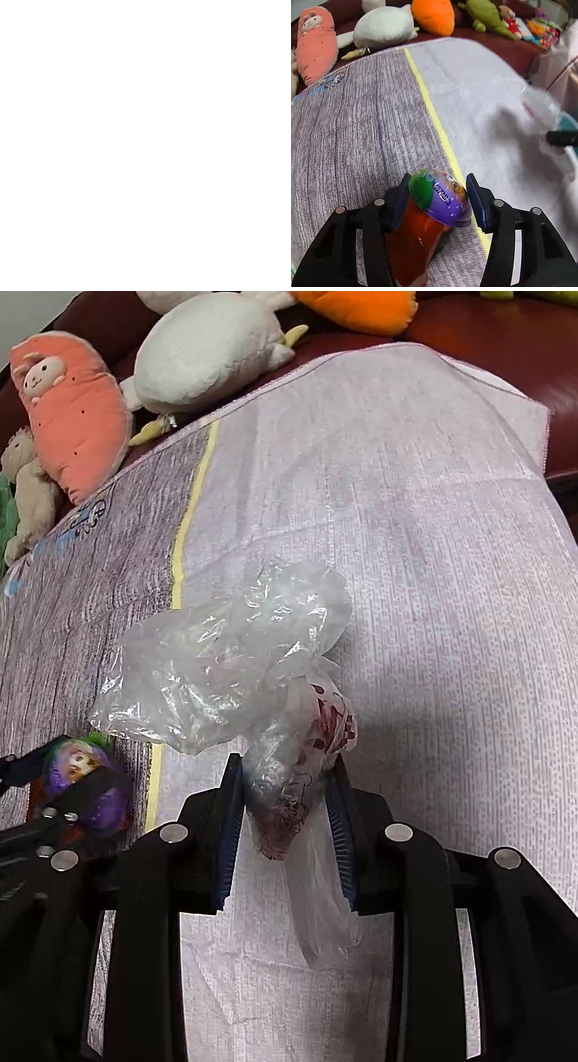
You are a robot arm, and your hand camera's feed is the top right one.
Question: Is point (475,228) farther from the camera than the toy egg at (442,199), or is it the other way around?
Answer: Point (475,228)

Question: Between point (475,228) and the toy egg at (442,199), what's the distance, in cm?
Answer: 7.8 cm

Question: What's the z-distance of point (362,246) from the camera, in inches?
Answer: 4.6 in

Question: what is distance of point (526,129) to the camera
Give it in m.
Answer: 0.193 m

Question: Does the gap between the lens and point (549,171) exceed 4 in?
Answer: Yep

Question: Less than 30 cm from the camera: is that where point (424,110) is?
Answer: Yep

